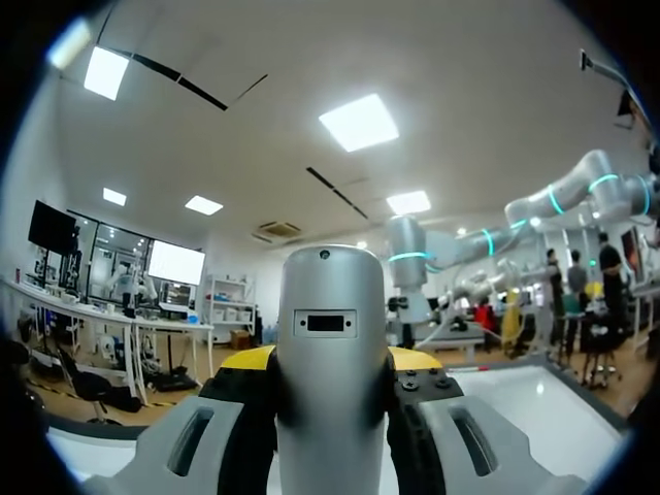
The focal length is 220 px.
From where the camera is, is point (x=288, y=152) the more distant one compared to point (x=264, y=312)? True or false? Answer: False
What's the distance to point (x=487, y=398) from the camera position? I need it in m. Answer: Close to 0.31 meters.
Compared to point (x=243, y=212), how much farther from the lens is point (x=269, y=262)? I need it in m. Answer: Around 1.85 meters, I think.
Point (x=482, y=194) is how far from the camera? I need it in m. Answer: It's roughly 2.83 meters from the lens.
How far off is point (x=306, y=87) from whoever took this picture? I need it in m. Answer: I'd estimate 1.43 meters.
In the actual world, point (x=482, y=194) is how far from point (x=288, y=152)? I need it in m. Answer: I'd say 2.95 meters.
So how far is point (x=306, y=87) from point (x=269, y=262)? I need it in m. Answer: My estimate is 4.67 meters.
